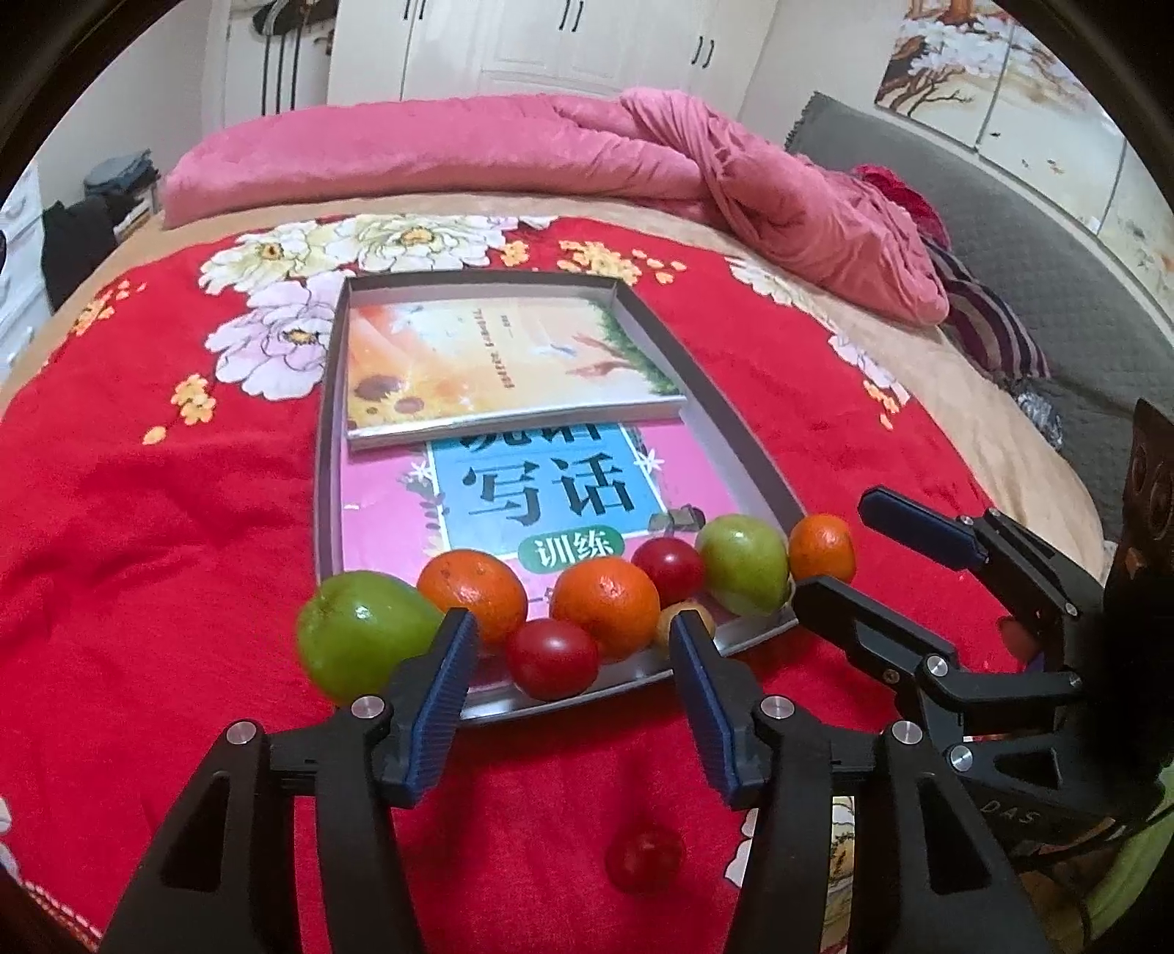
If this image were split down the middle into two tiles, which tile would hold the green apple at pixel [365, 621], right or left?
left
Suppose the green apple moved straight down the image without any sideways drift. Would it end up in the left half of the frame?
yes
